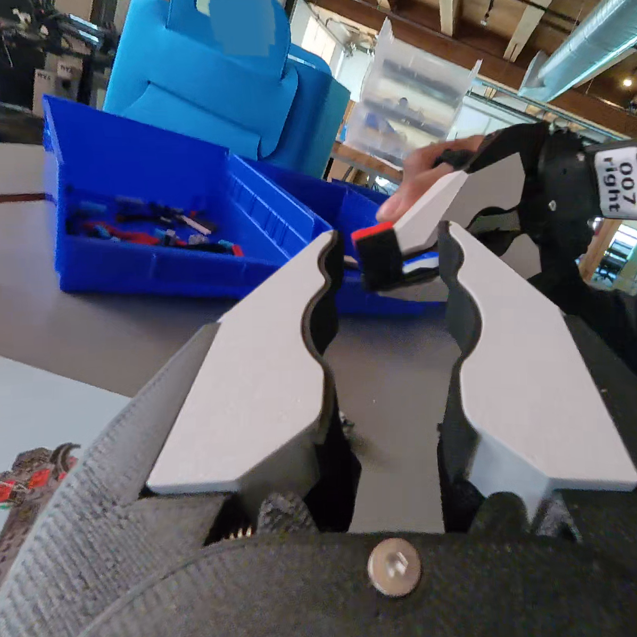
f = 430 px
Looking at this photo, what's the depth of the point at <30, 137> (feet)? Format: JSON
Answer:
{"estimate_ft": 12.4}
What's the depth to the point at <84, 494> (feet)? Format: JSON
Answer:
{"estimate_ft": 0.2}
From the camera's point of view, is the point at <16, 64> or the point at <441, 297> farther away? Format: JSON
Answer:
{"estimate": "point at <16, 64>"}
